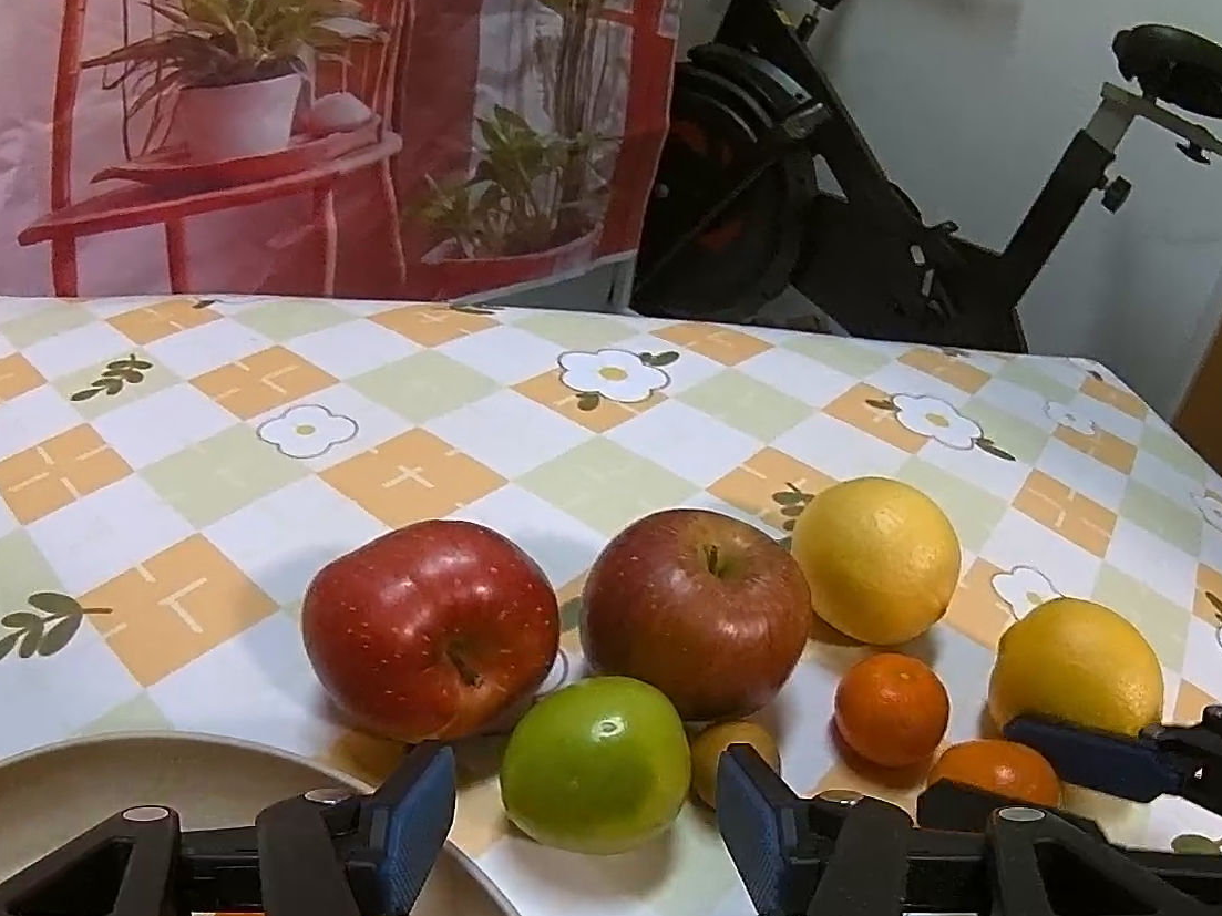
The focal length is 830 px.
Accounting for perspective, the smaller of the red apple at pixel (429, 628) and the green round fruit at pixel (595, 768) is the green round fruit.
Vertical direction in the photo, the red apple to the green round fruit at pixel (595, 768): down.
In this photo, the way the beige plate at pixel (34, 803) must go, left or right, to reach the red apple is right.
